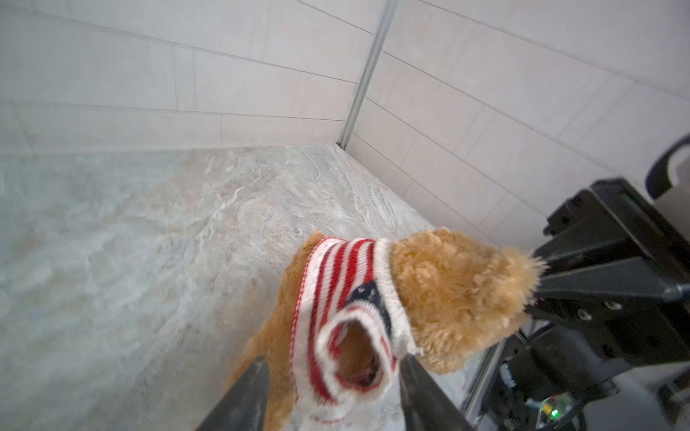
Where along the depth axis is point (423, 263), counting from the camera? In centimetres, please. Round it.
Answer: 17cm
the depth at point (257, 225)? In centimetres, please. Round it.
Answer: 47cm
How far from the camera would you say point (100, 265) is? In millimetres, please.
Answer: 328mm
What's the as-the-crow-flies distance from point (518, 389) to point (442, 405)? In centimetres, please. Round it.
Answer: 46cm
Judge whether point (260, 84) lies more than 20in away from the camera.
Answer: Yes
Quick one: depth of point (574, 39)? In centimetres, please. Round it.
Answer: 49cm
